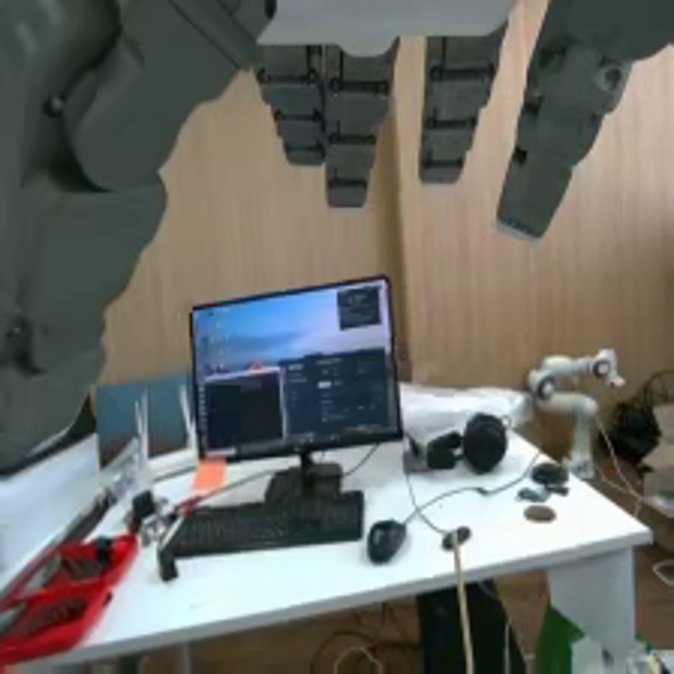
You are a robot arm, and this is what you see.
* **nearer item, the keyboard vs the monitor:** the keyboard
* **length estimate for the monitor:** 51.4 centimeters
